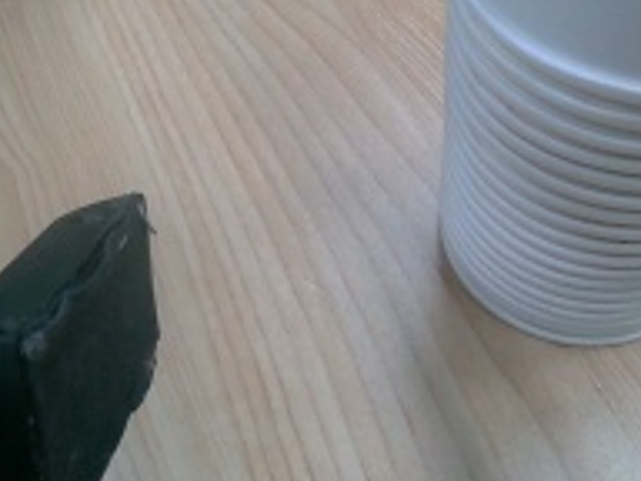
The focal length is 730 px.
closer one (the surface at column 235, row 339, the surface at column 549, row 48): surface at column 549, row 48
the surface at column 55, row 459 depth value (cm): 7
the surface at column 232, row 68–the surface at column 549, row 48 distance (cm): 15
